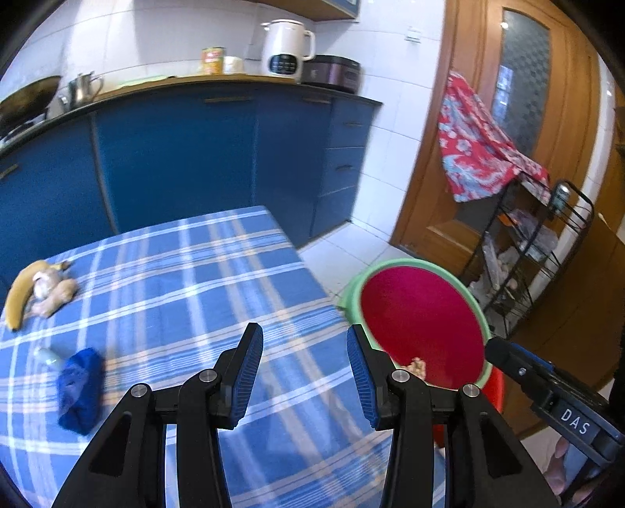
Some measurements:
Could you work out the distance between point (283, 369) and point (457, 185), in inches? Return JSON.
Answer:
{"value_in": 40.9}
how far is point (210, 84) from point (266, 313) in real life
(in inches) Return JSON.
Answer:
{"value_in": 23.3}
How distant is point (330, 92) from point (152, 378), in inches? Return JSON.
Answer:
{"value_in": 39.4}
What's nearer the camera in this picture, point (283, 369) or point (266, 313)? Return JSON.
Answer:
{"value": "point (283, 369)"}
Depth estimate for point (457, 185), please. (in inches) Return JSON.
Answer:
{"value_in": 33.7}
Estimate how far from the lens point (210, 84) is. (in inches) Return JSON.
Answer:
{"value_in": 17.7}
